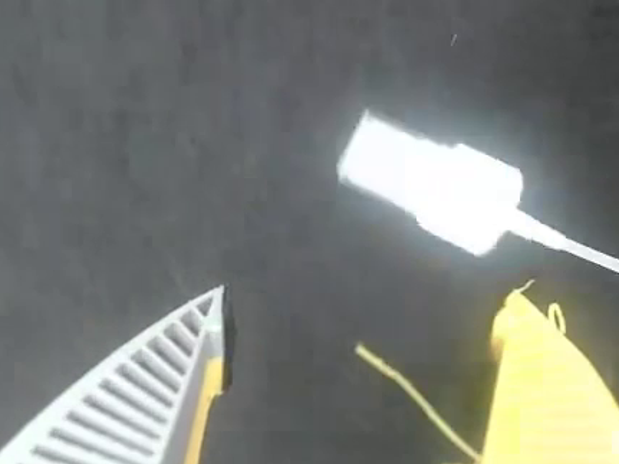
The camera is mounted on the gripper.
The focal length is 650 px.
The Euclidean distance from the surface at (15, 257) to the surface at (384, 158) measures 4 inches.
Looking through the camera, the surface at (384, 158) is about 7 inches away.
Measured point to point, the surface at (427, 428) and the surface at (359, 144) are 4 inches apart.
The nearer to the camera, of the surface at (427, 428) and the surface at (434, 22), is the surface at (434, 22).
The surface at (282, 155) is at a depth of 7 inches.
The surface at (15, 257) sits 7 inches from the camera.
